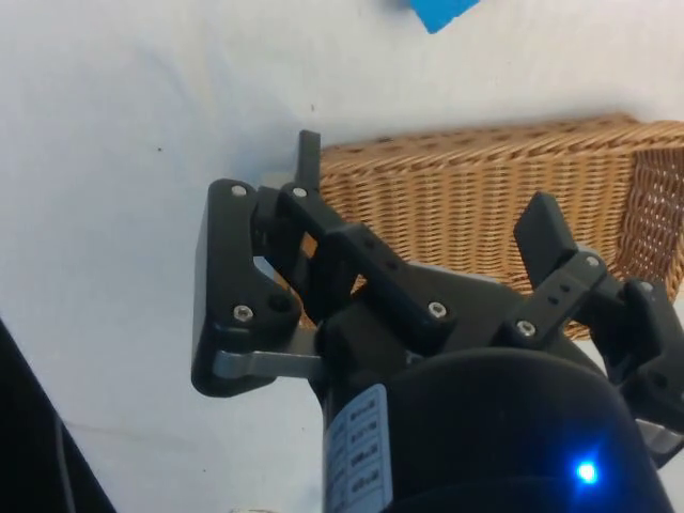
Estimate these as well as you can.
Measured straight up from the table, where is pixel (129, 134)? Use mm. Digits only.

0

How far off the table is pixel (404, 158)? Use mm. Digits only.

63

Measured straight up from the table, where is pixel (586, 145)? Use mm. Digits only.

63

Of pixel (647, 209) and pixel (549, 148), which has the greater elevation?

pixel (549, 148)

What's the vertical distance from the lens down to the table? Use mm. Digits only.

409

